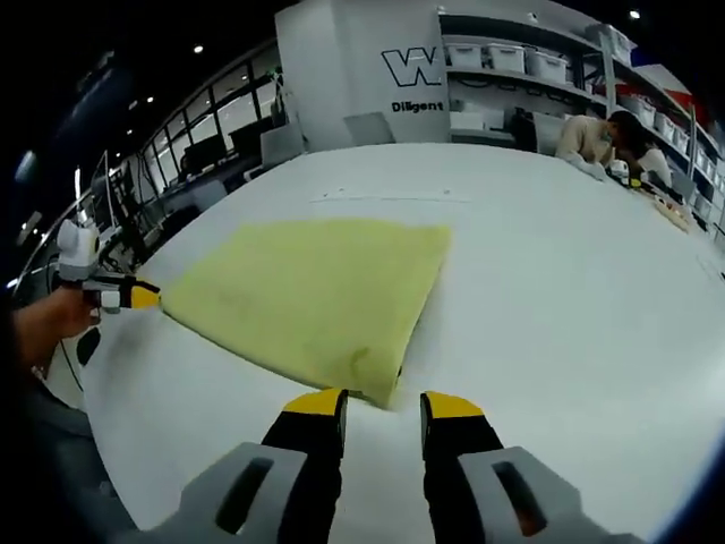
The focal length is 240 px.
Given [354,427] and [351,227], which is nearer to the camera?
[354,427]

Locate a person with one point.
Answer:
[600, 136]

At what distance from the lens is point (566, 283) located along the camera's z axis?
0.617 feet

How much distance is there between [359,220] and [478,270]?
175mm

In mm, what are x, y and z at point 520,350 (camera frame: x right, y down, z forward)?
(106, 49, 149)

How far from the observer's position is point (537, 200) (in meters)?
0.339

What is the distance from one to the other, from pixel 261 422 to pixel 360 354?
0.291 ft

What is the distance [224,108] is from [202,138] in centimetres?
94.5

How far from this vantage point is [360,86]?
1854 millimetres

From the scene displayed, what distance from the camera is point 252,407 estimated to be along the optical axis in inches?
5.57

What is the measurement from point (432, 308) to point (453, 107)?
2.170 metres

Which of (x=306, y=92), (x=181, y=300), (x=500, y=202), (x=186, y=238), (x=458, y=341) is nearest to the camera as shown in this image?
(x=458, y=341)

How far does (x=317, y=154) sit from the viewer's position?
904 millimetres

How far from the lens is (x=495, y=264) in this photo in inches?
8.85

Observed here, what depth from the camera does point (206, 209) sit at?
1817 mm

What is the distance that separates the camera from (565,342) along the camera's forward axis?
0.143 m

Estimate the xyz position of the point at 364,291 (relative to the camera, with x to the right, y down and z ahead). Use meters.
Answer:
(-0.011, 0.006, 0.208)

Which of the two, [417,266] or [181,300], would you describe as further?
[181,300]

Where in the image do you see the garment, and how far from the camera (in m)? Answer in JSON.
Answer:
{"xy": [312, 300], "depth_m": 0.212}
